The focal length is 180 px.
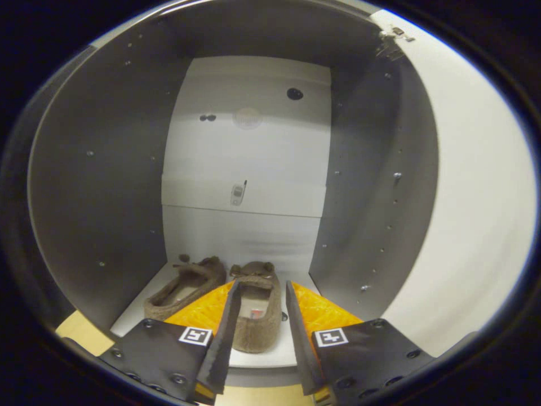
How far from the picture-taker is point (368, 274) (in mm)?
176

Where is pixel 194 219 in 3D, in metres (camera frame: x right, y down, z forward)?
(-0.148, 0.036, 0.336)

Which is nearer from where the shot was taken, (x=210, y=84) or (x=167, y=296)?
(x=167, y=296)

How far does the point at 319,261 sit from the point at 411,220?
0.780ft

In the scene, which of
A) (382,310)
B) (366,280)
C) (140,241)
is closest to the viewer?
(382,310)

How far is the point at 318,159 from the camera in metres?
0.352

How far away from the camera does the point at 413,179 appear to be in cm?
13.1

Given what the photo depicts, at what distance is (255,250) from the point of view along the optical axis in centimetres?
35.6

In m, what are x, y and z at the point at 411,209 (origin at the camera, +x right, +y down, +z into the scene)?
(0.126, 0.005, 0.131)

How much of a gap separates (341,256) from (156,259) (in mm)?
340

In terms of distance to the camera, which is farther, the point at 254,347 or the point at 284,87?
the point at 284,87

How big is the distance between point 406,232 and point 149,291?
1.240 feet

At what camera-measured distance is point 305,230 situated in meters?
0.362

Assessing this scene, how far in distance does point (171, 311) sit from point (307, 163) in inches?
13.87

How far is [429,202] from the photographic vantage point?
0.358 ft

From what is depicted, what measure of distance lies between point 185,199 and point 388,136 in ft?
1.138

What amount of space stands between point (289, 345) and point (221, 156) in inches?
14.68

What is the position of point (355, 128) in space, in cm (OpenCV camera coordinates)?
(13.1, -13.4, 24.3)

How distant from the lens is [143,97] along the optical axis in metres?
0.196

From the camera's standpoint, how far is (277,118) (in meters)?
0.342

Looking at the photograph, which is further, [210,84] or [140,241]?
[210,84]

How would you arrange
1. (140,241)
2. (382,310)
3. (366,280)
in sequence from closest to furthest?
(382,310) → (366,280) → (140,241)

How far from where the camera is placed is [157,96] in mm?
235
